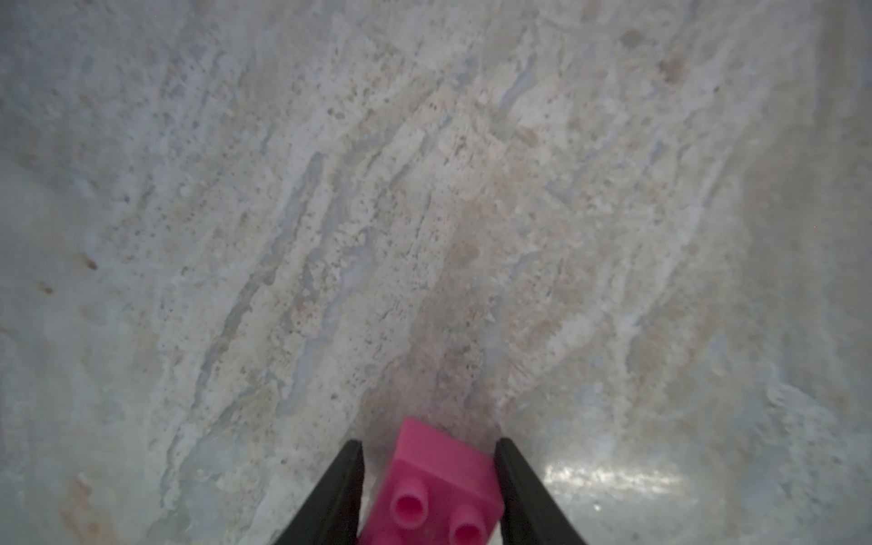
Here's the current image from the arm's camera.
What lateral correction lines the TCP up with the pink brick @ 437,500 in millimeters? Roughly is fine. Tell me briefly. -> Looks like 2 millimetres right.
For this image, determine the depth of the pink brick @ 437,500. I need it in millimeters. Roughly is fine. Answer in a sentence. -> The pink brick @ 437,500 sits about 78 millimetres away.
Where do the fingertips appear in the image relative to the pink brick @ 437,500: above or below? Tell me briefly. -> The fingertips appear above the pink brick @ 437,500 in the image.
